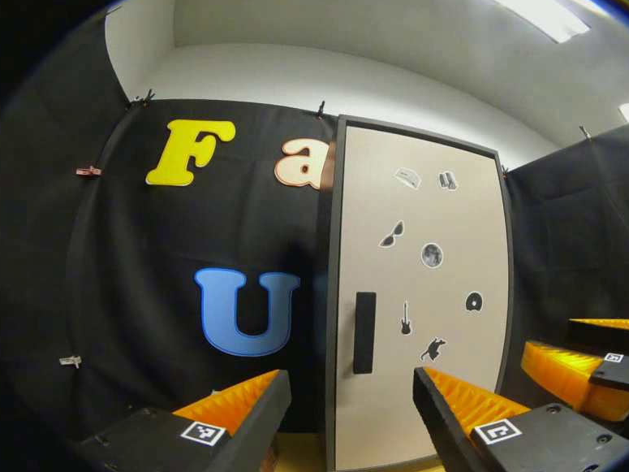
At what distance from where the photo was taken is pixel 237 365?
714 millimetres

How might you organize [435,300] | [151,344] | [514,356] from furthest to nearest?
[514,356], [151,344], [435,300]

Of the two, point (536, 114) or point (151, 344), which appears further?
point (536, 114)

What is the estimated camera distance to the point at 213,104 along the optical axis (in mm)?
917

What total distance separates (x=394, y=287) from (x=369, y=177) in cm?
22.3

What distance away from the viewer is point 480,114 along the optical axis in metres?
1.614

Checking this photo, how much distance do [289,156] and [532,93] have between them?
7.660ft

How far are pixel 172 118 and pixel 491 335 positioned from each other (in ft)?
4.260

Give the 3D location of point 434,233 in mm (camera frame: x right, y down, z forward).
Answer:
(213, -7, 426)

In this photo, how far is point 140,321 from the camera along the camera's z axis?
65.9 centimetres

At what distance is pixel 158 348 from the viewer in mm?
655

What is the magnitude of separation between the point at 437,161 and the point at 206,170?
74.4 cm

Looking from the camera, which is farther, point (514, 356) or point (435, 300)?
point (514, 356)

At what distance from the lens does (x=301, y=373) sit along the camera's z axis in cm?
76.1

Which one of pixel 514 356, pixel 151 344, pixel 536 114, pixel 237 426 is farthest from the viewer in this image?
pixel 536 114

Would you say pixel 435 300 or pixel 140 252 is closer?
pixel 435 300

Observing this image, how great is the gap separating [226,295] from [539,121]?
3.126m

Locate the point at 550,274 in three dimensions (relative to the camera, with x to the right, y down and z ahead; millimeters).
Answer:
(1082, 187, 817)

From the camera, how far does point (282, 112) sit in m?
1.005

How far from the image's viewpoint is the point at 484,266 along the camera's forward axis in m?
0.416

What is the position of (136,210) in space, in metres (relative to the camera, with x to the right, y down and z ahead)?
(-0.616, -0.106, 0.738)

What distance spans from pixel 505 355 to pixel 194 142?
1.185 meters

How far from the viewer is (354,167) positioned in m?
0.449
